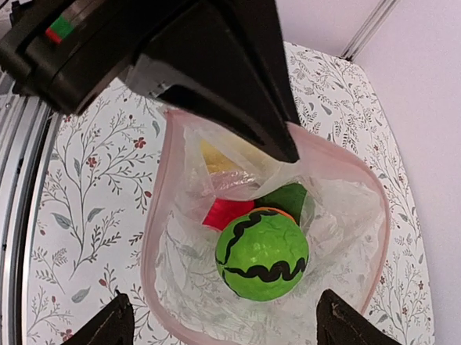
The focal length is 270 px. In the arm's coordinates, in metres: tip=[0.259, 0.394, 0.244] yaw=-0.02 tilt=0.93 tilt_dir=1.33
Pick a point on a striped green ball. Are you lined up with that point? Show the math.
Striped green ball: pixel (262, 254)
Where the gripper would land if it went straight down: (169, 295)
Gap right in the picture ≈ 0.053 m
Gap up in the picture ≈ 0.032 m
Picture right, in the arm's axes = (cos(yaw), sin(yaw)) = (cos(-0.02), sin(-0.02)) = (1.000, -0.020)
Picture up, in the arm's axes = (-sin(yaw), cos(yaw)) = (0.020, 1.000)
Move = gap right × picture right + gap up × picture up = 0.053 × (1.000, -0.020) + 0.032 × (0.020, 1.000) = (0.054, 0.031) m
Goal = tip + move = (0.259, 0.394) + (0.054, 0.031) = (0.313, 0.425) m
Distance to move = √(0.054² + 0.031²) = 0.062 m
Lined up (within 0.02 m)? 0.062 ≥ 0.02, so no
